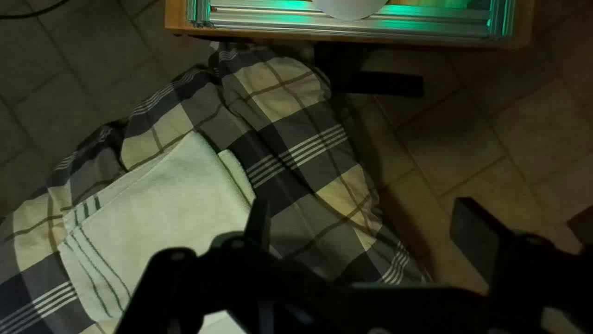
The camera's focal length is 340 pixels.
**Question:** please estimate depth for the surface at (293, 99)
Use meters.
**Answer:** Maybe 0.740m.

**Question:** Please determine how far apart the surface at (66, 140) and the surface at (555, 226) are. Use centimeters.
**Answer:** It comes to 201.5cm.

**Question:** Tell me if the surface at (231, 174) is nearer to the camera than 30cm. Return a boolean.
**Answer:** False

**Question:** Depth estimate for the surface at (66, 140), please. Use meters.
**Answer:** 1.426m from the camera.

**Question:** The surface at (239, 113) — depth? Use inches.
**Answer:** 27.5in or so.

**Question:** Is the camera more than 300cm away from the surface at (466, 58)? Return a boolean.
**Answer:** False

